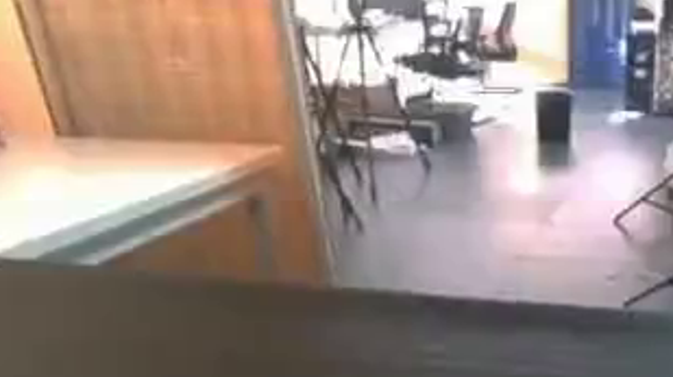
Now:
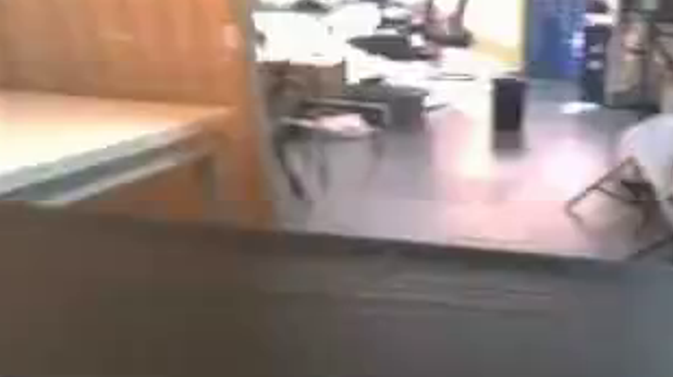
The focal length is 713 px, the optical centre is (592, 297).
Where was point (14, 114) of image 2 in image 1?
[76, 163]
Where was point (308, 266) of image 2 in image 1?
[352, 331]
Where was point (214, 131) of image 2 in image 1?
[265, 170]
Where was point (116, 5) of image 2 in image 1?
[171, 48]
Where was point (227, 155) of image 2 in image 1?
[278, 192]
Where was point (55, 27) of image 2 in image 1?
[115, 72]
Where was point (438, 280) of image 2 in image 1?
[485, 343]
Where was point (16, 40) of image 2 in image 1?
[79, 86]
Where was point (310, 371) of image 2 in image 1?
out of view
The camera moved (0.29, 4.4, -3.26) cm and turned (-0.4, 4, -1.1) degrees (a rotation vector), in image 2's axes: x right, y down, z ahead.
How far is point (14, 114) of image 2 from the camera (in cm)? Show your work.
Match in image 1: (76, 163)
Lens distortion: too large to triangulate
Depth ~ 111.4 cm
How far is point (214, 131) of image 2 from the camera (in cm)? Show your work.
Match in image 1: (265, 170)
Lens distortion: small
Without the rotation = (265, 170) rotated by (0.4, -4, 1.1) degrees = (205, 153)
Parallax in y = 153 - 131 = 22 px
Pixels from centre = 153 - 297 = -144 px
Depth = (focal length * move down - pixels from centre * move ahead) / parallax = (713 * 4.4 - (-144) * (-3.26)) / 22 = (3137.2 - 469.44) / 22 = 2667.76 / 22 = 121.3 cm
